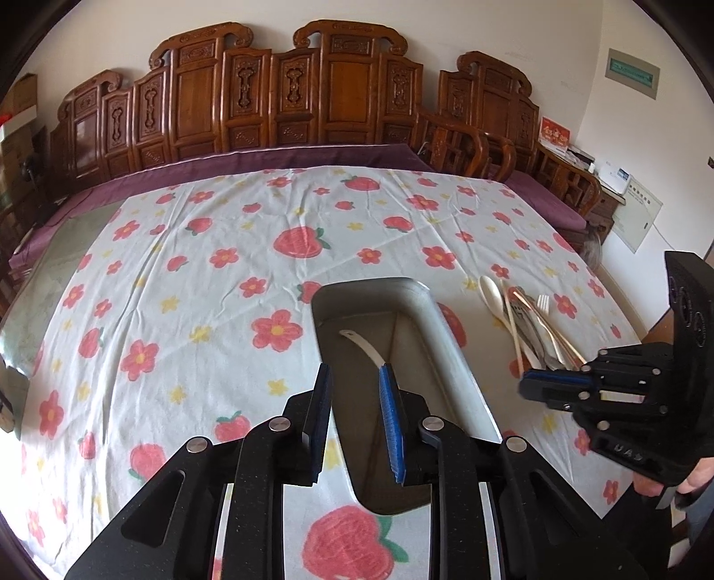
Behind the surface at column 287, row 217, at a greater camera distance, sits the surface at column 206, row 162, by 46 centimeters.
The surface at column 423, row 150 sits 105 centimeters from the camera.
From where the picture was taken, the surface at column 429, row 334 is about 28 centimeters away.
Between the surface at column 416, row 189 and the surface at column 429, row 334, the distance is 41 centimeters.
